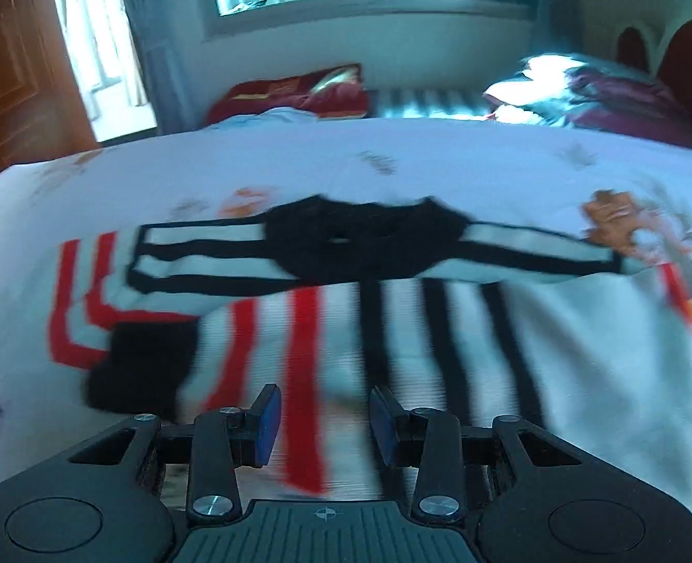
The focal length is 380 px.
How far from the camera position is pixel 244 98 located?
141.7 cm

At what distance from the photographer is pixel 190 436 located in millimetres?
80

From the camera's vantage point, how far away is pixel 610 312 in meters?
0.192

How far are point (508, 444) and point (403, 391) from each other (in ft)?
0.328

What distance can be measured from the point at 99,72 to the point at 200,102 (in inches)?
101.13

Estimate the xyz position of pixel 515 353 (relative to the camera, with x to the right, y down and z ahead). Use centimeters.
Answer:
(8.9, 3.6, 18.4)

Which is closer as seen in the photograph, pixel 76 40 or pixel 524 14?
pixel 524 14

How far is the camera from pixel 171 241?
1.007 feet

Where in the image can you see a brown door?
(1, 73)

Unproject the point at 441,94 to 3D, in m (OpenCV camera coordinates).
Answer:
(0.430, -0.828, 1.531)

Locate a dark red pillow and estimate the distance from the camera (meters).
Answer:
(625, 104), 0.692 meters

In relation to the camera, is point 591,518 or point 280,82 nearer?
point 591,518

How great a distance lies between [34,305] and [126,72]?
3.968 meters

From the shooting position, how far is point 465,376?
0.576 feet

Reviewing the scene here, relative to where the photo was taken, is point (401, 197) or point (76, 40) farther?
point (76, 40)

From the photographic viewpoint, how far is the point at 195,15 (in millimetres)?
1513

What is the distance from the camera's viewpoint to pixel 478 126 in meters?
0.440

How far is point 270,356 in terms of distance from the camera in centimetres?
19.4

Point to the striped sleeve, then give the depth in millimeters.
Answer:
[317,336], 203 millimeters

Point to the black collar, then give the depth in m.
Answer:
(357,238), 0.281 m

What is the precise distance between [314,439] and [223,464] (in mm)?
103
